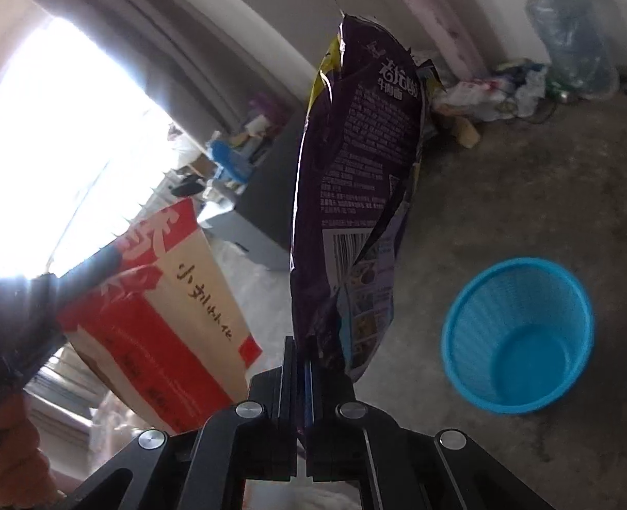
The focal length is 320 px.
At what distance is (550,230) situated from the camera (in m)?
0.61

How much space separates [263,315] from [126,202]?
1.53 metres

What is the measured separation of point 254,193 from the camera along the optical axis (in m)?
1.05

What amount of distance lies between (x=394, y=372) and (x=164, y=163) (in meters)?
2.13

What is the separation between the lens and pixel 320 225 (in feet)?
0.38

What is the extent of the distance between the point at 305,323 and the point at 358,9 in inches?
57.94

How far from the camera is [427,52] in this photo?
42.93 inches

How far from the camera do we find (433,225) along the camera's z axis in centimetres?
91.0

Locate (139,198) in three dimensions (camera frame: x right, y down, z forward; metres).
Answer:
(-1.278, -0.434, 2.073)

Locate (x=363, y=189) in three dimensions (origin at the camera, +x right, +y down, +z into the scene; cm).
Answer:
(2.0, -2.6, 12.5)

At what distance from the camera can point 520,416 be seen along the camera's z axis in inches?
17.86

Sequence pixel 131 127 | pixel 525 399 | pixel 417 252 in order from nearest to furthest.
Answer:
1. pixel 525 399
2. pixel 417 252
3. pixel 131 127

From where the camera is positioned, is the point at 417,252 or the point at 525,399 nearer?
the point at 525,399

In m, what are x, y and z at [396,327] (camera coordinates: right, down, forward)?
(0.219, 0.188, 0.800)

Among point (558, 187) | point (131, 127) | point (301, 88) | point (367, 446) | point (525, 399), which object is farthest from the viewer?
point (131, 127)

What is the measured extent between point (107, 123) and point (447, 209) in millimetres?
2264

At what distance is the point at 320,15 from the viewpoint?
39.52 inches

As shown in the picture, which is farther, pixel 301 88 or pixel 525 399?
pixel 301 88

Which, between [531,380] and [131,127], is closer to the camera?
[531,380]

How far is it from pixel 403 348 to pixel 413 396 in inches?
5.28

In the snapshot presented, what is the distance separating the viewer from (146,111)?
1941 millimetres

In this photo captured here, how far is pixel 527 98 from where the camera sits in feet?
2.57

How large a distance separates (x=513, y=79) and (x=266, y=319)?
1.34 metres
